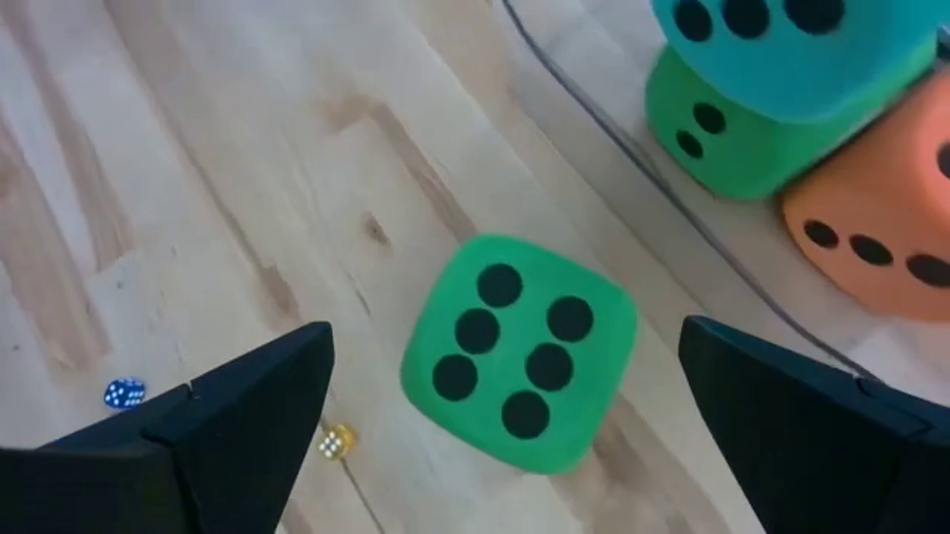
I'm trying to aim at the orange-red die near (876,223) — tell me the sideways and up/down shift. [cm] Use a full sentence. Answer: The end effector points straight at the orange-red die near (876,223) after shifting 14.9 cm right and 0.5 cm up.
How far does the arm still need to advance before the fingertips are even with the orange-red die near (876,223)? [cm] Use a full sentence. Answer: Counting only the direction the gripper points, the orange-red die near (876,223) is ahead of the jaw tips by 8.8 cm.
